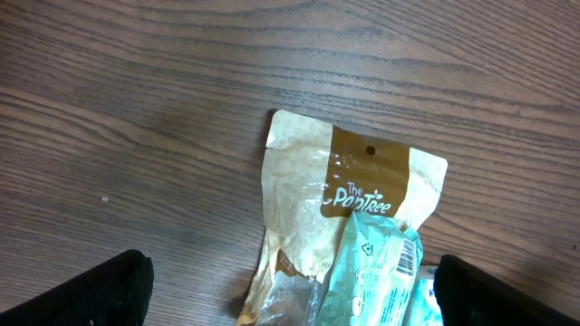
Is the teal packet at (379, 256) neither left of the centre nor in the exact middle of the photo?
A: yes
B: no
A

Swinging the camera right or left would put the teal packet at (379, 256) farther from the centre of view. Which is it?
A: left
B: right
A

